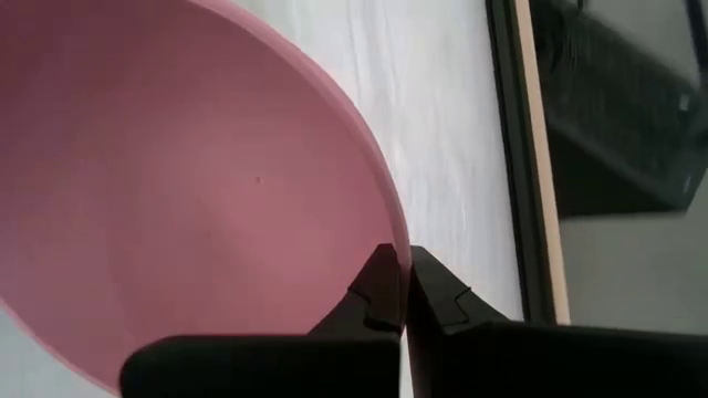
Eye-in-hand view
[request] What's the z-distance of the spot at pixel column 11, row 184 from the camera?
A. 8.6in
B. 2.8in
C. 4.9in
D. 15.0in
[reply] C.
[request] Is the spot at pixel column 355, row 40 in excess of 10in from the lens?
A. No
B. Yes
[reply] B.
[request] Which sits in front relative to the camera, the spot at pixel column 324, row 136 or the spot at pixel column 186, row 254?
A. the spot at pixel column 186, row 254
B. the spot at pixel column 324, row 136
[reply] B.
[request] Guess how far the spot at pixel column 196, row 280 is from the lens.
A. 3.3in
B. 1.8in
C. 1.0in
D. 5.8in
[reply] D.
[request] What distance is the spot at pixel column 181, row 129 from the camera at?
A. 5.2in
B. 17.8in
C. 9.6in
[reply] A.
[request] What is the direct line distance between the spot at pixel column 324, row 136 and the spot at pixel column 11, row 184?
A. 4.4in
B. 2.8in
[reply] A.
